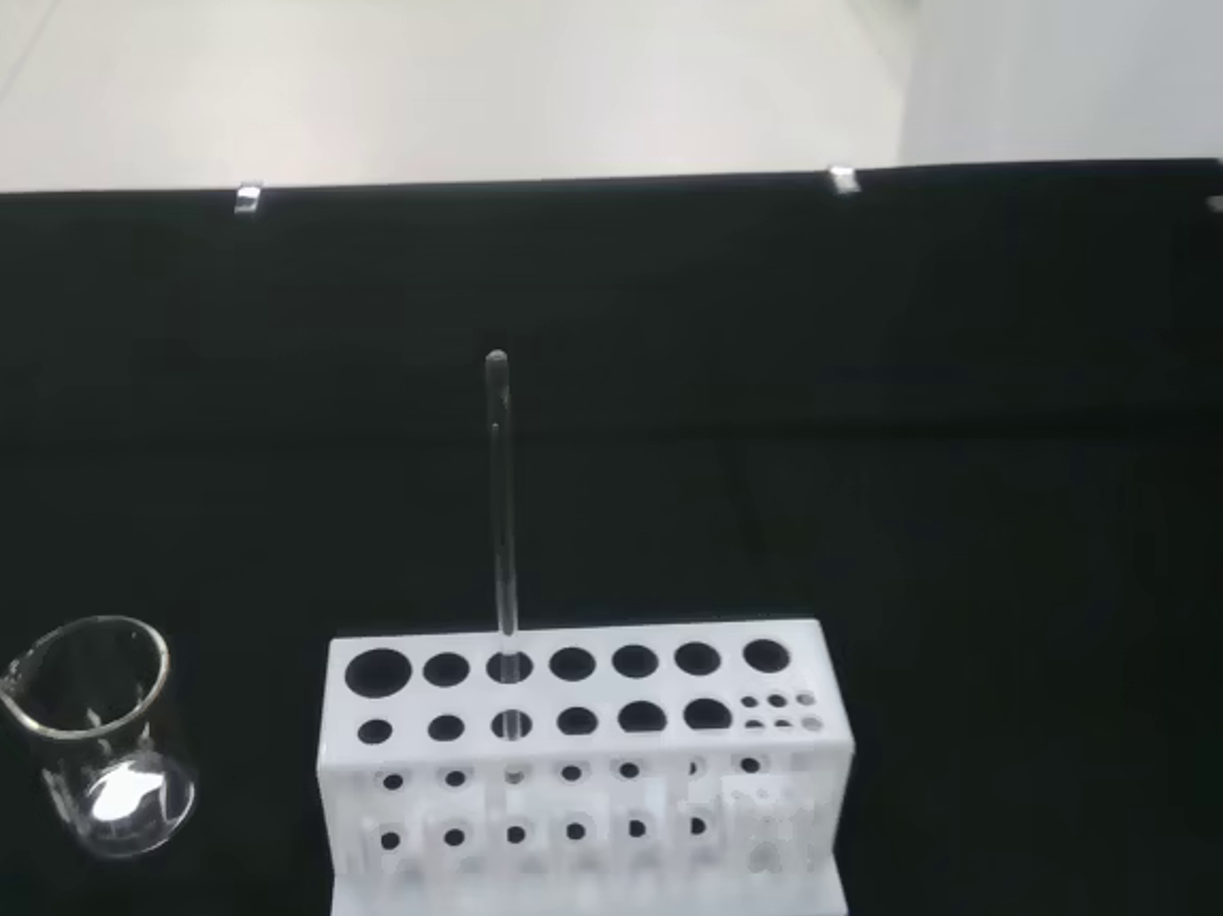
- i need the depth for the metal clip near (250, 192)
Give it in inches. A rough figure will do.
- About 43 inches
